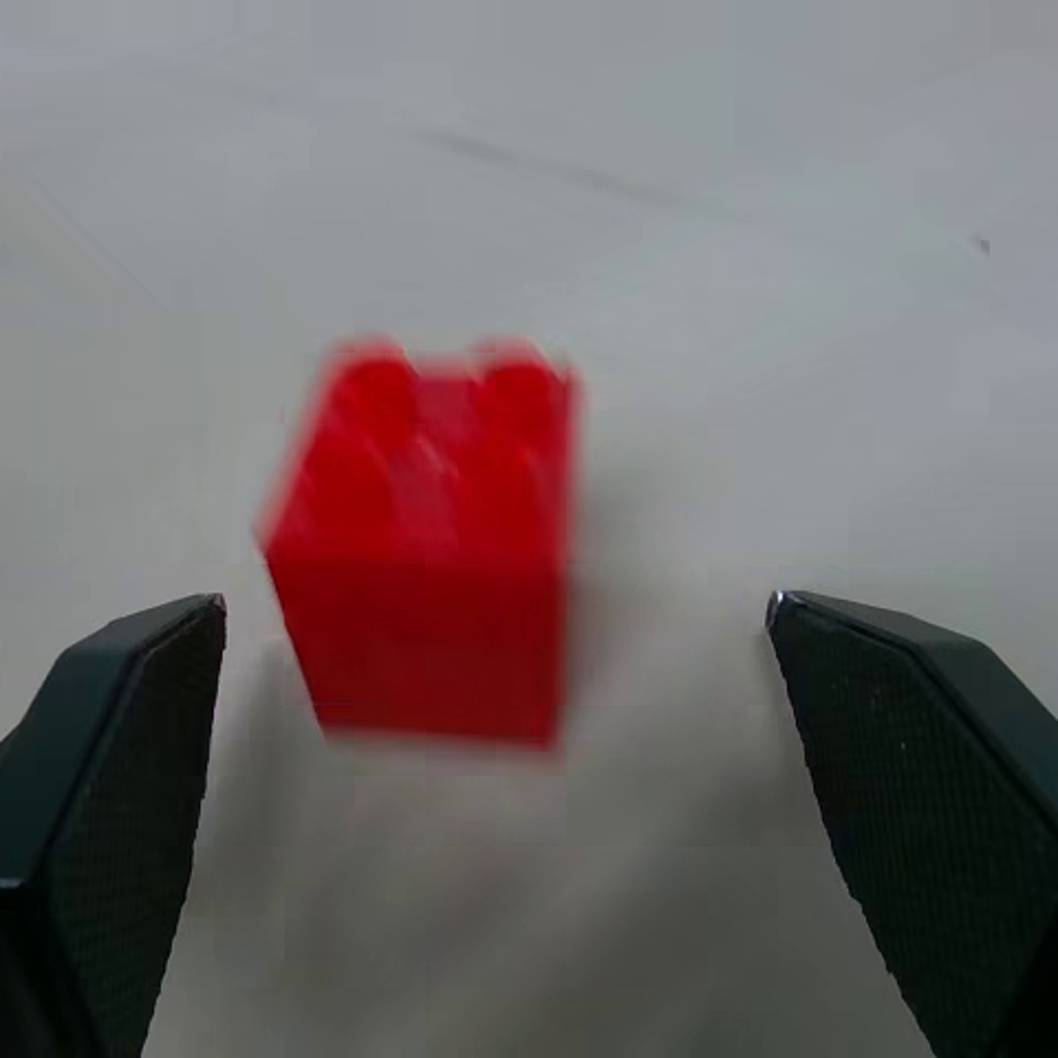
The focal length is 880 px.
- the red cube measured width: 1.2 inches
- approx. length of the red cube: 1.7 inches
